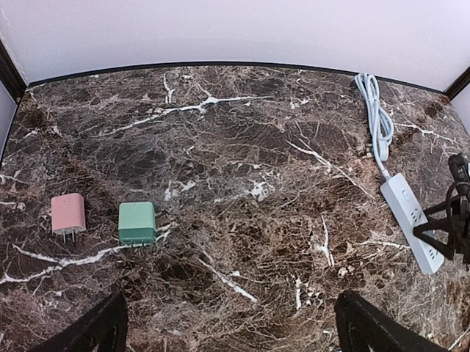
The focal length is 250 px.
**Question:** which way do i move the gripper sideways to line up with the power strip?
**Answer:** Right.

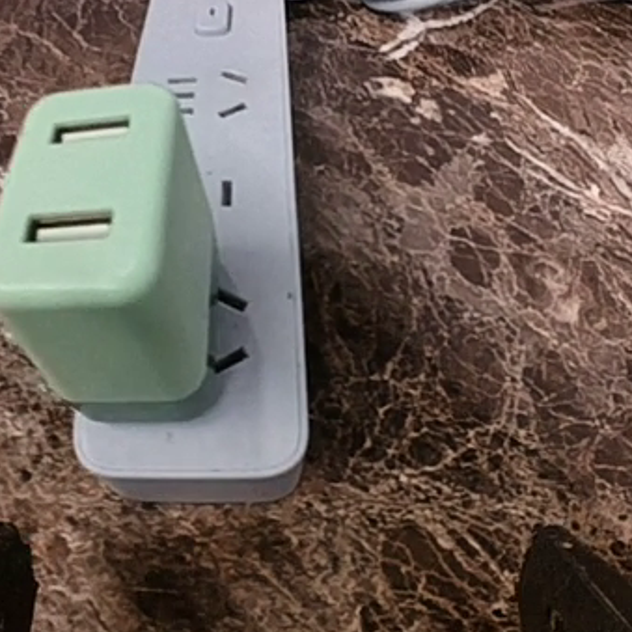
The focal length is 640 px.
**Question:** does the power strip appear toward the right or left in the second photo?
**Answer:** Left.

